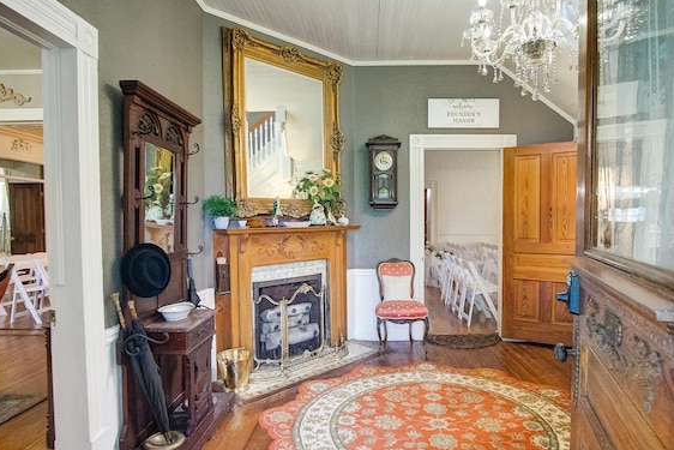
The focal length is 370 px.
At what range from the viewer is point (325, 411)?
259 centimetres

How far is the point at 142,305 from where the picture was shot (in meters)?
2.14

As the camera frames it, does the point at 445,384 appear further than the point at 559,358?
Yes

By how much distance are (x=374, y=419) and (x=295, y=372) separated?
1.02 meters

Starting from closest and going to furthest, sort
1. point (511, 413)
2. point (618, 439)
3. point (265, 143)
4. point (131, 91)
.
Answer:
1. point (618, 439)
2. point (131, 91)
3. point (511, 413)
4. point (265, 143)

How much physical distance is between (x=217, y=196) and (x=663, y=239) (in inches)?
117

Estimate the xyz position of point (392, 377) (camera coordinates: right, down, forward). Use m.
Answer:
(0.49, 1.32, 3.13)

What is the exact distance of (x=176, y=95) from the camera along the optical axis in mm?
2675

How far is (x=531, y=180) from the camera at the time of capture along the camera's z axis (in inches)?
153

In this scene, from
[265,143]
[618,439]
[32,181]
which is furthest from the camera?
[32,181]

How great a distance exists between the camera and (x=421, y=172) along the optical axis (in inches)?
163

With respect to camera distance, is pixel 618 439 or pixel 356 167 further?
pixel 356 167

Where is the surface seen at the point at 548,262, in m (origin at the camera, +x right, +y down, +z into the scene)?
(2.27, 0.40, 3.82)

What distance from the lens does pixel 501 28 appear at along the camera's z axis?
3.30 m

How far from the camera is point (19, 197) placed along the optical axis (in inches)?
281

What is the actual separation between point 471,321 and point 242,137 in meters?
3.78

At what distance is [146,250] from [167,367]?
88 cm

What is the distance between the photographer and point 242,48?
3.29 meters

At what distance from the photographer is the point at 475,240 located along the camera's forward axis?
7004 millimetres

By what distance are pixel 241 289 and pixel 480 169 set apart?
5508 millimetres

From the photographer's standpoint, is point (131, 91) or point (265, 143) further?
point (265, 143)

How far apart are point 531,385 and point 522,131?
2.71 m

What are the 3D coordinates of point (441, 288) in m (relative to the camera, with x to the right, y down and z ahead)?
(1.90, 1.15, 6.53)
